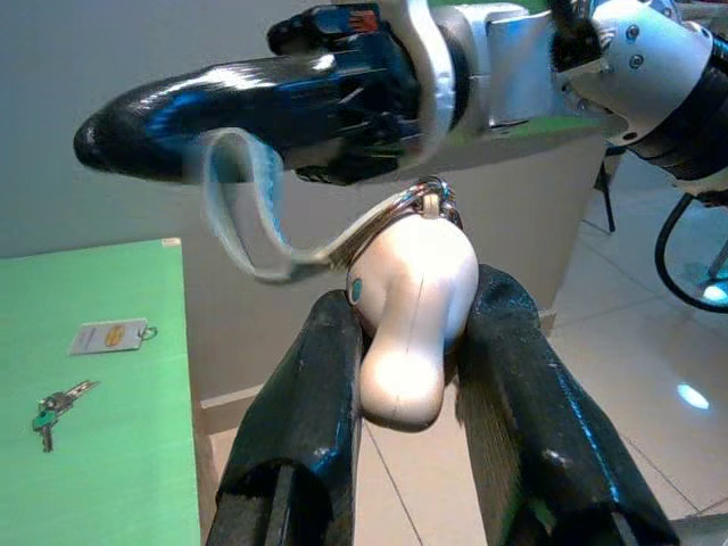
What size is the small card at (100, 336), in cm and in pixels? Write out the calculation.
Actual span ≈ 7.7 cm
Edges: (74, 339), (143, 333)
Apparent span = √((143 − 74)² + (339 − 333)²) = 69 px
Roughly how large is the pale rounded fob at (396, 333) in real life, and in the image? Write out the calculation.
Actual span ≈ 3.7 cm
Edges: (371, 419), (431, 218)
Apparent span = √((431 − 371)² + (419 − 218)²) = 210 px
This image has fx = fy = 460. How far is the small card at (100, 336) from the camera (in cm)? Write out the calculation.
Distance from the camera = focal length × actual span / apparent span = 460 × 7.7 / 69 = 51.3 cm
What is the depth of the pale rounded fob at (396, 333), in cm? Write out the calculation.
Distance from the camera = focal length × actual span / apparent span = 460 × 3.7 / 210 = 8.1 cm
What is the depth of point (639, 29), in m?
0.17
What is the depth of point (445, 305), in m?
0.08
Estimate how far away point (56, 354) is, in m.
0.52
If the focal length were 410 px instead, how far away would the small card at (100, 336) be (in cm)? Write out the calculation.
Distance from the camera = focal length × actual span / apparent span = 410 × 7.7 / 69 = 45.8 cm
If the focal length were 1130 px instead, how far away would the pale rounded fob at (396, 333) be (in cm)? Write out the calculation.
Distance from the camera = focal length × actual span / apparent span = 1130 × 3.7 / 210 = 19.9 cm
